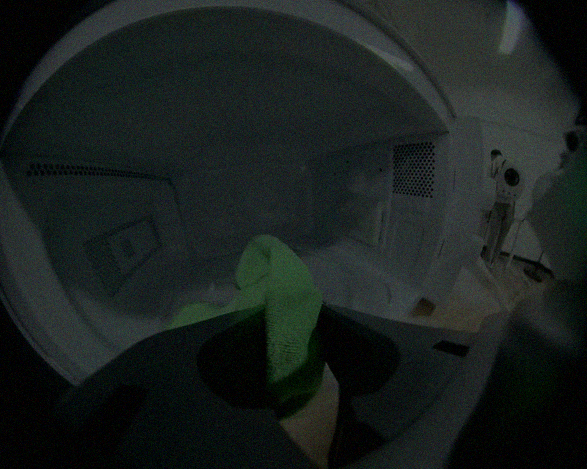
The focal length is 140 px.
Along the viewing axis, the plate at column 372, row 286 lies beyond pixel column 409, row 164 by 43 millimetres.
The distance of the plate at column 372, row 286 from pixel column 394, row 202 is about 110 millimetres.
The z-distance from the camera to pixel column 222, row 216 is 258 millimetres.
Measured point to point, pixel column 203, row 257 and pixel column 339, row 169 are 317 millimetres apart.
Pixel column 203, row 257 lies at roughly 258 millimetres from the camera.
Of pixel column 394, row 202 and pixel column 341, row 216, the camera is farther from pixel column 341, row 216.
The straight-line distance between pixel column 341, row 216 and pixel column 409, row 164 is 143 millimetres.
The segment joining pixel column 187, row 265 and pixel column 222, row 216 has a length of 115 millimetres.
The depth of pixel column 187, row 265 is 216 millimetres.
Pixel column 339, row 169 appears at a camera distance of 221 millimetres.
